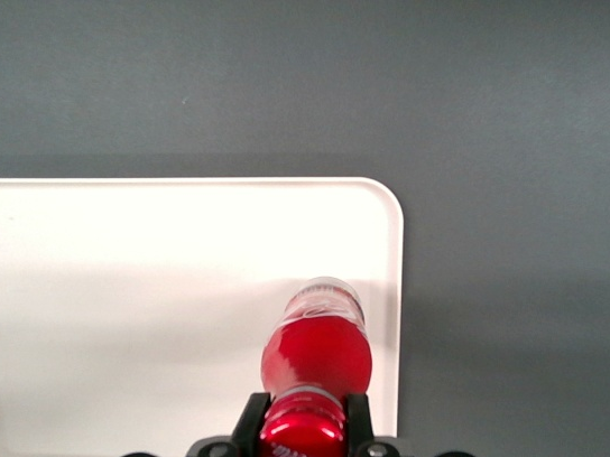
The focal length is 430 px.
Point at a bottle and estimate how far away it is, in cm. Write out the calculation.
Pixel: (316, 363)
Edge pixels: (264, 386), (366, 390)
Apparent size = √((366 - 264)² + (390 - 386)²) = 102 px
Actual size ≈ 4.0 cm
Distance from the camera = focal length × actual size / apparent size = 430 × 4.0 / 102 = 16.9 cm
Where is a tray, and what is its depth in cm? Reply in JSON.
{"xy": [127, 299], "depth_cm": 34.3}
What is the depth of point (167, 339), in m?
0.348
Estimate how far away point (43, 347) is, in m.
0.353
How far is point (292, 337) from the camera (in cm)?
17.9
